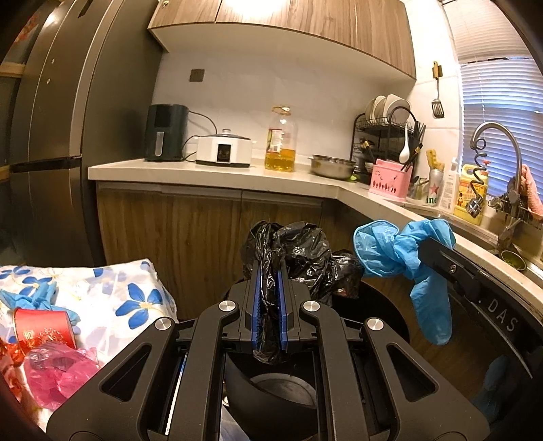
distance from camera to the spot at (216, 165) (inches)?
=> 35.2 in
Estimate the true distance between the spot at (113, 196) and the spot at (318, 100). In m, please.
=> 1.237 m
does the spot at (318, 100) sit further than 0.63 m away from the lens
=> yes
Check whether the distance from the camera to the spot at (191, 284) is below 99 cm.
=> yes
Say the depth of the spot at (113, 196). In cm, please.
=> 63.6 cm
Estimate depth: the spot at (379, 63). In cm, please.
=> 81.4 cm
